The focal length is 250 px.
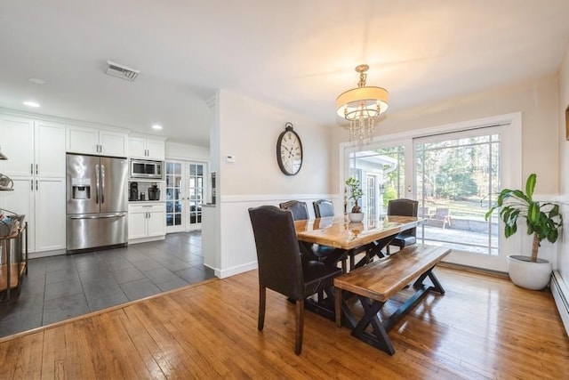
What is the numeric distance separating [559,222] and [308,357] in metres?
2.96

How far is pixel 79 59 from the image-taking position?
233 cm

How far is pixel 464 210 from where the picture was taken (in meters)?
3.46

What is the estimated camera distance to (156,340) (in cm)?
179

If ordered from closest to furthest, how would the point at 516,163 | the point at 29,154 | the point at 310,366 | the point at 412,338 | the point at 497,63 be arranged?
1. the point at 310,366
2. the point at 412,338
3. the point at 497,63
4. the point at 516,163
5. the point at 29,154

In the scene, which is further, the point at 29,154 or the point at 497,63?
the point at 29,154

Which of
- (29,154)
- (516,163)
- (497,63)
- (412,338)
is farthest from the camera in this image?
(29,154)

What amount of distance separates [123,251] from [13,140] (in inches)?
91.8

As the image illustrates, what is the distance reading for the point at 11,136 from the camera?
376cm

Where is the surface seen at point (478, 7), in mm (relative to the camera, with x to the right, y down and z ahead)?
(1348, -1265, 1719)

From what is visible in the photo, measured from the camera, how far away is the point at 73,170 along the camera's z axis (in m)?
4.25

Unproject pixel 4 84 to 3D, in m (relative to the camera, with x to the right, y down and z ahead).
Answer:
(-3.23, -1.21, 2.86)

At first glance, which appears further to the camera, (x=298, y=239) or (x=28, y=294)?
(x=28, y=294)

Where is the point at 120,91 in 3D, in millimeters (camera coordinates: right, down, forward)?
(-2042, -1229, 3084)

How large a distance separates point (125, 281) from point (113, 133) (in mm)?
3077

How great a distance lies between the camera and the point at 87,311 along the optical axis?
2.23 meters

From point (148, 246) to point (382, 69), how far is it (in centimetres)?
486

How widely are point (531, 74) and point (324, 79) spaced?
7.34ft

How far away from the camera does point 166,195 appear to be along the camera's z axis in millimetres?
5992

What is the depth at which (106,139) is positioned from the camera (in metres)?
4.61

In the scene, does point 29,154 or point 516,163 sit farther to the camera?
point 29,154

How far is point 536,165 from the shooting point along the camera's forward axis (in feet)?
9.41

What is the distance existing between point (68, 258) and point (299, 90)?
444 centimetres
